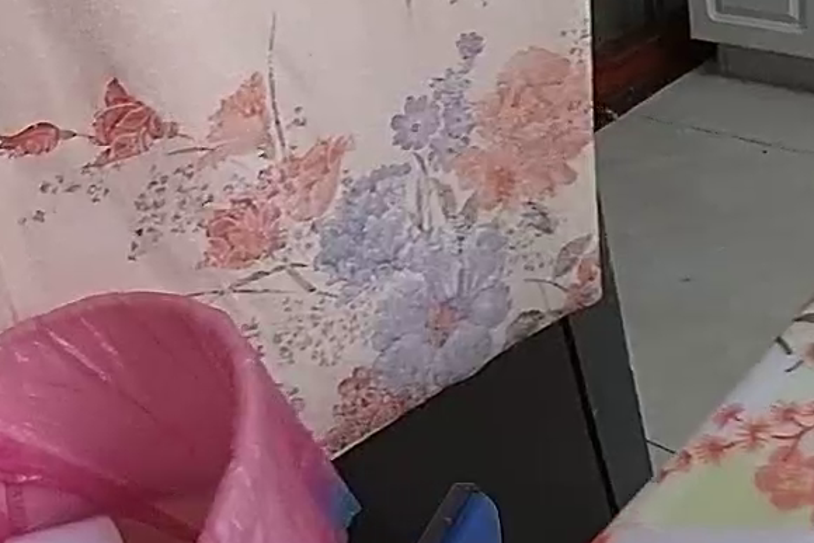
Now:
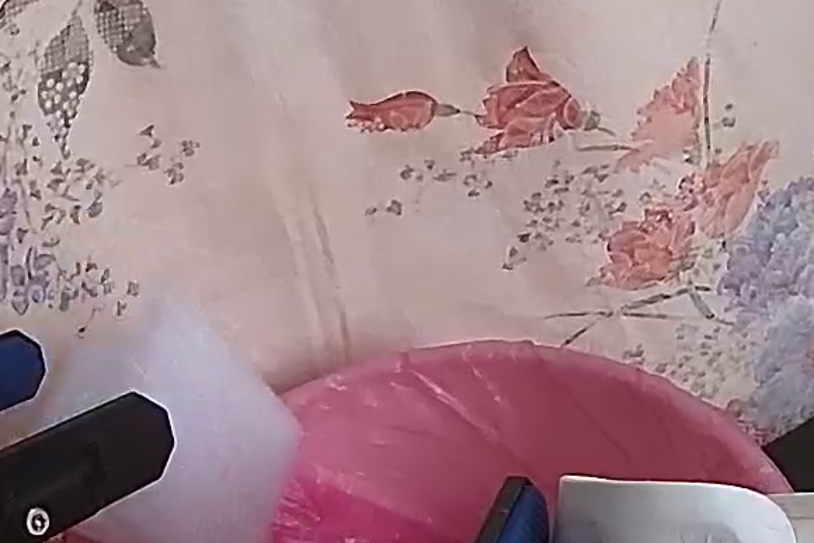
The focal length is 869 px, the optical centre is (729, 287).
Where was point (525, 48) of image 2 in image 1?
[115, 79]
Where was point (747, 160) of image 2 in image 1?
[324, 153]
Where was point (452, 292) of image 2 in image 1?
[91, 282]
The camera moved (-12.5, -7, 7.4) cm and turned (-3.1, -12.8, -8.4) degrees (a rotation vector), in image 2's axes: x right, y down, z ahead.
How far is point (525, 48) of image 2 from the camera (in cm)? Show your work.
Match in image 1: (115, 79)
Lens distortion: too large to triangulate
Depth ≈ 31.8 cm
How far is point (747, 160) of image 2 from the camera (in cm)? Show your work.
Match in image 1: (324, 153)
Lens distortion: too large to triangulate
Depth ≈ 43.3 cm
